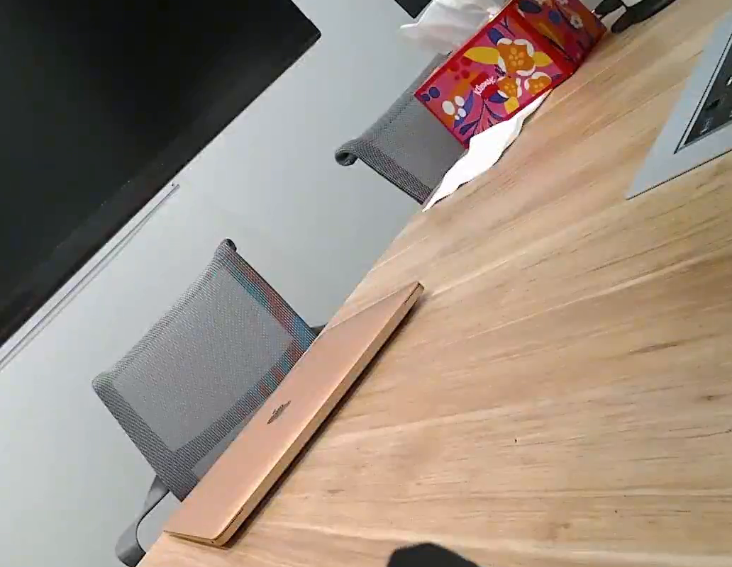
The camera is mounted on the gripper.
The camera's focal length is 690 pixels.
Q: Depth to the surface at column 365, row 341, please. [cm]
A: 64.2 centimeters
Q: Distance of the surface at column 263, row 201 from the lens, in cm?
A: 281.0 centimeters
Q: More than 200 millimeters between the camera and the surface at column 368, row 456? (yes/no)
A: yes
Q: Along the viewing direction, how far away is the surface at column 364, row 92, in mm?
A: 3065 millimeters
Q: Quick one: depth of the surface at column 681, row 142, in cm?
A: 48.7 centimeters
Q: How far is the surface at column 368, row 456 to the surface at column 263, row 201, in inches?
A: 95.3 inches
